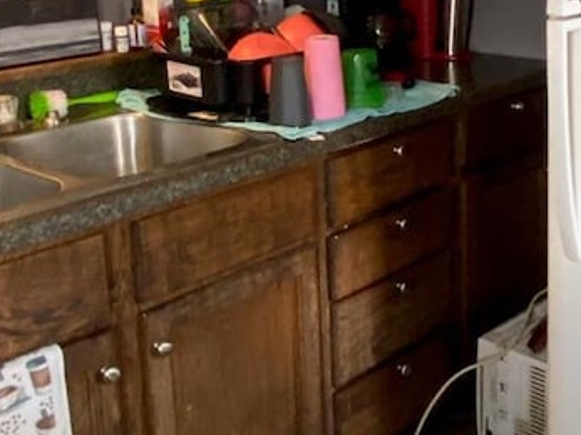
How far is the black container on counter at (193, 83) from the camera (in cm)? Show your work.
Edge pixels: (162, 88), (231, 89)
True span: about 14.6 cm
Apparent span = sqrt((231 - 162)^2 + (89 - 88)^2) = 69 px
Focal length: about 990 px
Distance = focal length * true span / apparent span = 990 * 14.6 / 69 = 209.5 cm
